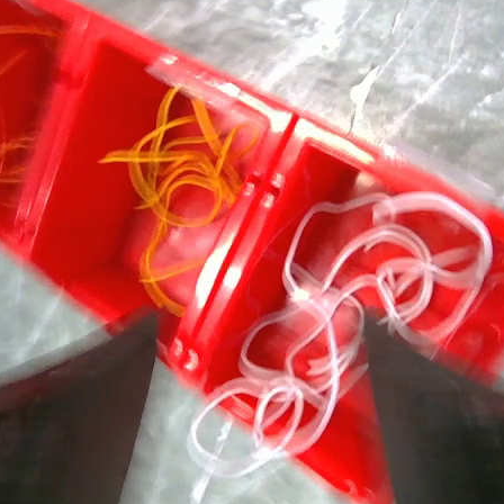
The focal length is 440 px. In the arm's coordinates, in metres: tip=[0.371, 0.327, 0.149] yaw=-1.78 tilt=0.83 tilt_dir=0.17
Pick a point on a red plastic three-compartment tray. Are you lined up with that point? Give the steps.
Red plastic three-compartment tray: pixel (83, 91)
Spot straight below the gripper: (347, 271)
Error right in the image ≈ -0.117 m
Error up in the image ≈ 0.095 m
Image right, in the arm's axes = (cos(yaw), sin(yaw)) = (cos(-1.78), sin(-1.78)) = (-0.208, -0.978)
Image up, in the arm's axes = (-sin(yaw), cos(yaw)) = (0.978, -0.208)
Move = error right · image right + error up · image up = -0.117 · (-0.208, -0.978) + 0.095 · (0.978, -0.208) = (0.117, 0.095) m
Goal = tip + move = (0.371, 0.327) + (0.117, 0.095) = (0.488, 0.422) m
Length of the move = √(0.117² + 0.095²) = 0.151 m
Lined up (within 0.02 m)? 0.151 ≥ 0.02, so no
